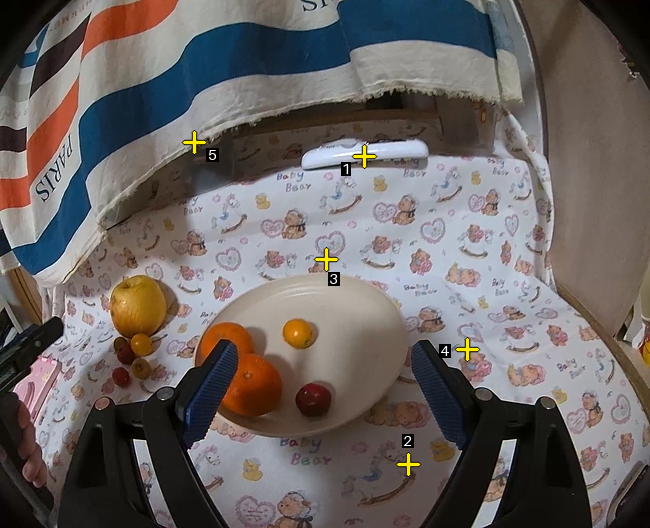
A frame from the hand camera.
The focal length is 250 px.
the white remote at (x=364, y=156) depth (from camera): 23.8 centimetres
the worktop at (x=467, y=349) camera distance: 19.2 centimetres
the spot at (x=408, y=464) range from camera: 12.2 centimetres
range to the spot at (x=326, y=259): 30.7 centimetres
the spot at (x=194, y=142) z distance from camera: 20.6 centimetres
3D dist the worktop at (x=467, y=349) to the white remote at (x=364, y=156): 21.5 centimetres
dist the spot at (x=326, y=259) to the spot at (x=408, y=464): 24.1 centimetres
